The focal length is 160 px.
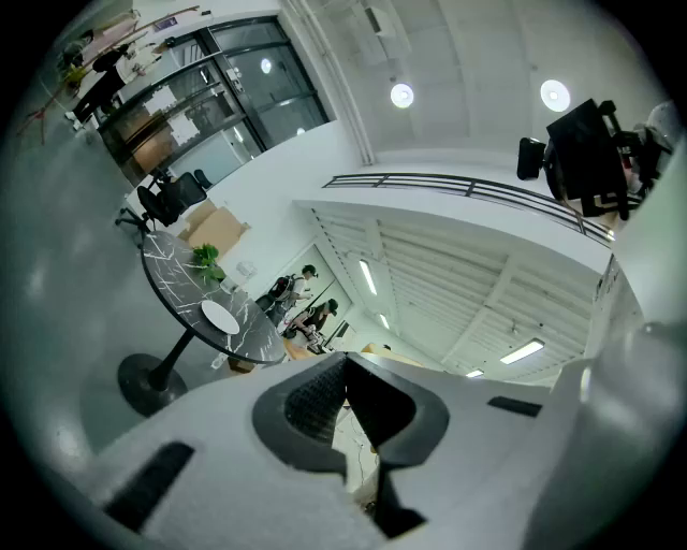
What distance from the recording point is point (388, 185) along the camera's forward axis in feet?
8.524

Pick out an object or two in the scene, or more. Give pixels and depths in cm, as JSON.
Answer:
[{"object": "plate", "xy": [220, 316], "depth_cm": 45.5}]

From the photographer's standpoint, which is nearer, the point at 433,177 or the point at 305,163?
the point at 433,177

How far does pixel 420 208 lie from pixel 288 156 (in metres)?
3.072

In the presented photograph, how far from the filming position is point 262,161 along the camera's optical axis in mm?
2693

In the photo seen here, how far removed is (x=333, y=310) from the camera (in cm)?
229.7

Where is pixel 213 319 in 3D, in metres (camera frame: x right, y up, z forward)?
(-0.392, -0.135, 0.398)

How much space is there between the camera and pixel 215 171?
7.734 ft

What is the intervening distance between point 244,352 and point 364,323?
20.498ft

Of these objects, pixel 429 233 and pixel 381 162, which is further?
pixel 381 162

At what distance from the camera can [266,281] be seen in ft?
12.327

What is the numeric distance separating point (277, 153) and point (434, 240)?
3449 mm

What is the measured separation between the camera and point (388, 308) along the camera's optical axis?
4743 mm

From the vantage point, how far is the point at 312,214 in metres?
3.902

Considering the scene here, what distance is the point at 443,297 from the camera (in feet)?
8.807

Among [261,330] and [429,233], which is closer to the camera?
[261,330]

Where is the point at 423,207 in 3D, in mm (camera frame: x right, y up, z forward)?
(858, 724, 1583)

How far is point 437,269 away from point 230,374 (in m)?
2.996
